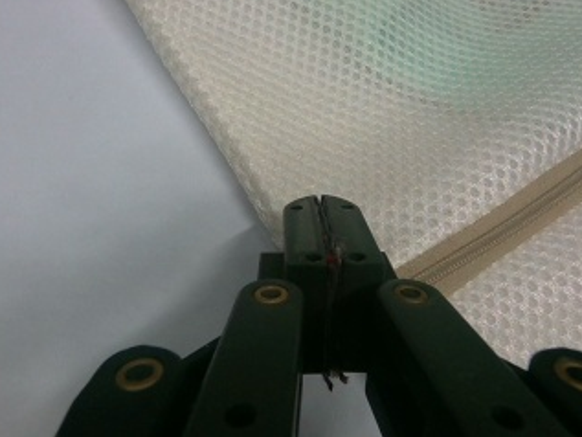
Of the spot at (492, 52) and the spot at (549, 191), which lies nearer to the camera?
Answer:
the spot at (549, 191)
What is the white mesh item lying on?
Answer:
A plain pale surface
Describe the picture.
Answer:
A dark gripper with its jaws together is over a white mesh item with a beige zipper, which lies on a plain pale surface.
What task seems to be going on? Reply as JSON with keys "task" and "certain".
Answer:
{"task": "handling a zippered mesh bag", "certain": false}
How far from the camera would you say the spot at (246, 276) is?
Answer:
0.112 m
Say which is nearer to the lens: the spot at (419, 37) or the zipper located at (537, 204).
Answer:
the zipper located at (537, 204)
